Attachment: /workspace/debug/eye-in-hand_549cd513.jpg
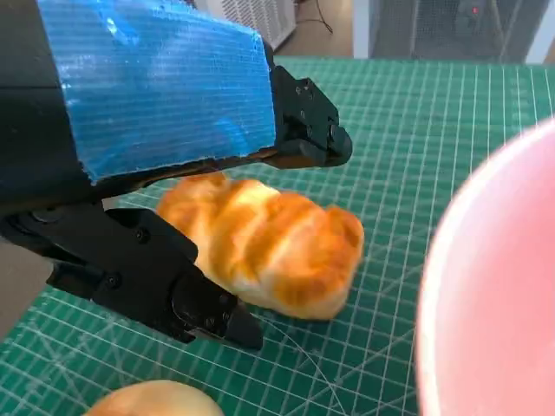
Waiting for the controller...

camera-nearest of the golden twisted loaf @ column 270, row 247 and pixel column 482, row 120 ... golden twisted loaf @ column 270, row 247
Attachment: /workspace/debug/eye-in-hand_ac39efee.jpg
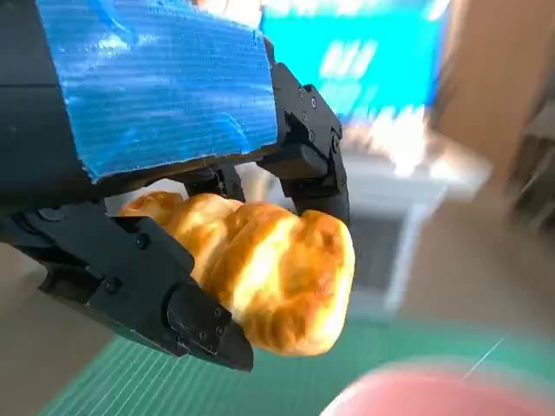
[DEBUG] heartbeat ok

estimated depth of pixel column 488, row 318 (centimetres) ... 152.0
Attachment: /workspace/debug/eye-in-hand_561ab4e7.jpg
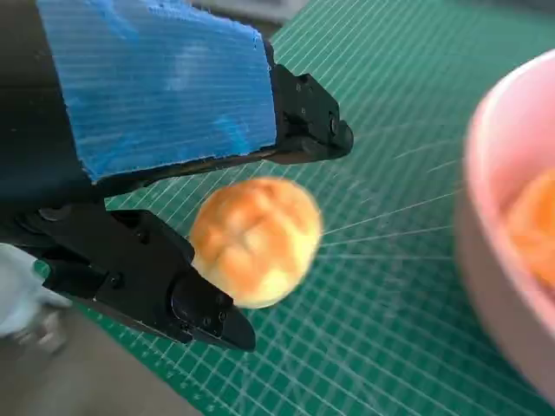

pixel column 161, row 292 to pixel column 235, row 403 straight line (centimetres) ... 11.4
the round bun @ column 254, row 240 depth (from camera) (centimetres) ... 16.1
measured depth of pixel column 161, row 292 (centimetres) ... 8.6
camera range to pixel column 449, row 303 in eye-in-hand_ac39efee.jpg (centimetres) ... 161.0
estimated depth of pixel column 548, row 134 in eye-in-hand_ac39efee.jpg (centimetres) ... 251.0
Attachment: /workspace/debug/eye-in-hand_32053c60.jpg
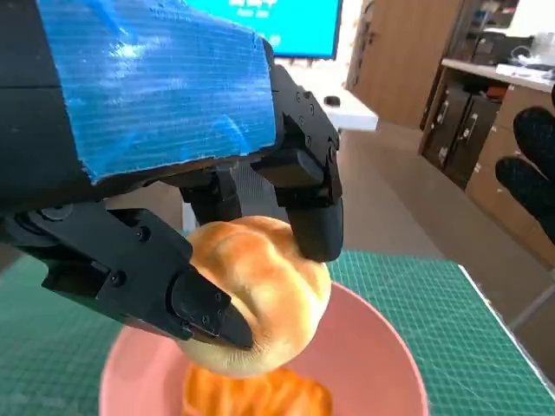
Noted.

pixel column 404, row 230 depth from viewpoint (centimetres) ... 189.5
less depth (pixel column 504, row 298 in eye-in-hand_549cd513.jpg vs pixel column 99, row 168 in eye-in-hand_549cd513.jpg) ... pixel column 99, row 168 in eye-in-hand_549cd513.jpg
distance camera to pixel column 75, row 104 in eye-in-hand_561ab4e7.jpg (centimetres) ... 5.1
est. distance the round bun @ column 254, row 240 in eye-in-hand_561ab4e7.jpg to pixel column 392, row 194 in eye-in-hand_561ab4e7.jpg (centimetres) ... 11.1
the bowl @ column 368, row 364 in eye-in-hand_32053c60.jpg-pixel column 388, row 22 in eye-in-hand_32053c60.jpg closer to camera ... bowl @ column 368, row 364 in eye-in-hand_32053c60.jpg
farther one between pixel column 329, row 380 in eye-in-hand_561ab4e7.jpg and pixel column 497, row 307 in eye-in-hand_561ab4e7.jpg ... pixel column 329, row 380 in eye-in-hand_561ab4e7.jpg
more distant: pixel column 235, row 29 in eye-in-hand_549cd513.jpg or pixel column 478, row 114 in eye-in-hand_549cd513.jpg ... pixel column 478, row 114 in eye-in-hand_549cd513.jpg
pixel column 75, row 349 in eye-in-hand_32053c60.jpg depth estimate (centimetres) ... 30.2
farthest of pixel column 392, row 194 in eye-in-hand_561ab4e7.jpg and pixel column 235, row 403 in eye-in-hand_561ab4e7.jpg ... pixel column 392, row 194 in eye-in-hand_561ab4e7.jpg
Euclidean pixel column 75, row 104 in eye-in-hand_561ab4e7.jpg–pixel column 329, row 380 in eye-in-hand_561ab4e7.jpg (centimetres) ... 16.9
